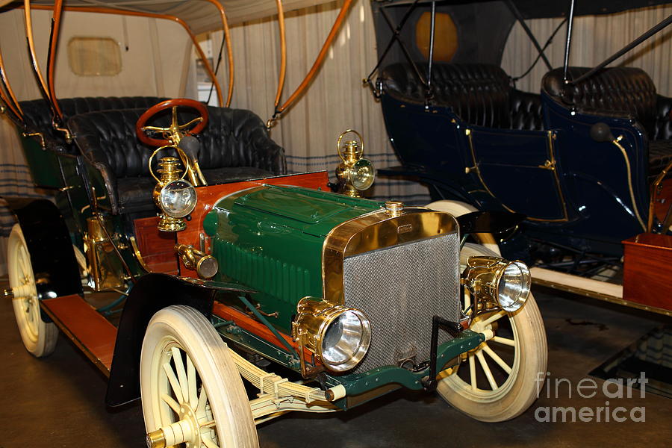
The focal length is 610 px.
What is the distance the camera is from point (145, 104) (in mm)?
4367

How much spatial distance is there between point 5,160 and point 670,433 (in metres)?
4.80

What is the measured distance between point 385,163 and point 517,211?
1.94 metres

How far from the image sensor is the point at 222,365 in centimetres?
185

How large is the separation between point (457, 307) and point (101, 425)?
1.64 meters

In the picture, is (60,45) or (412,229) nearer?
(412,229)

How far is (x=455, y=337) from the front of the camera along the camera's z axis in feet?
7.07

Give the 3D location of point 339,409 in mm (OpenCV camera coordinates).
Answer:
(11, 610, 1995)

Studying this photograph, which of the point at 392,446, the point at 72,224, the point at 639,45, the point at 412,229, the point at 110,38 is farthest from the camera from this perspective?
the point at 639,45

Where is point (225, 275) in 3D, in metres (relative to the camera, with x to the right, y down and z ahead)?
(-0.46, 0.22, 2.53)

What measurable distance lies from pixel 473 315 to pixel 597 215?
1.61 m

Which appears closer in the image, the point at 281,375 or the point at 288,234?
the point at 288,234

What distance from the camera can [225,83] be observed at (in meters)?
5.45

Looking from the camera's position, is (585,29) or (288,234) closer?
(288,234)

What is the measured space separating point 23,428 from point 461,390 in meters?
1.92

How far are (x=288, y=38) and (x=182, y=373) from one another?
362 cm

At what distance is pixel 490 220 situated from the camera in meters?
2.50

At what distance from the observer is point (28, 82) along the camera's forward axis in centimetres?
446

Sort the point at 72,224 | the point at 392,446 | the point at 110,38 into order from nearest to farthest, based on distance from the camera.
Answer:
1. the point at 392,446
2. the point at 72,224
3. the point at 110,38

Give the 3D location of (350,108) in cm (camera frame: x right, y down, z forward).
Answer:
(12, -99, 521)

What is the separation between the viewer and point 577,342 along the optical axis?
11.0ft

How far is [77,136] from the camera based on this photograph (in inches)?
133

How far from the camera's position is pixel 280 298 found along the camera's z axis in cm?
222
